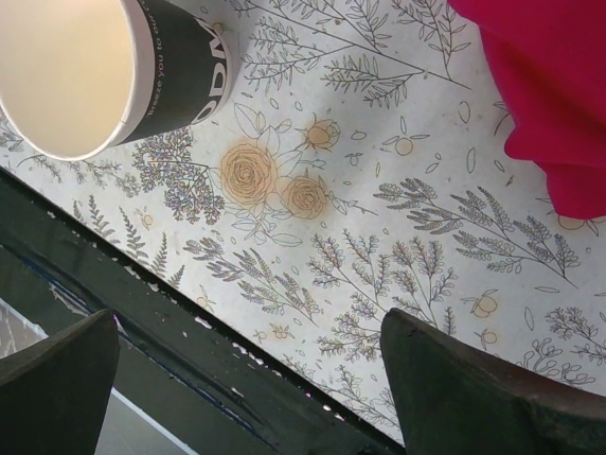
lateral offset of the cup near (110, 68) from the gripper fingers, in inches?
2.3 inches to the left

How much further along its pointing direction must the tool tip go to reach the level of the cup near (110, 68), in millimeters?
105 millimeters

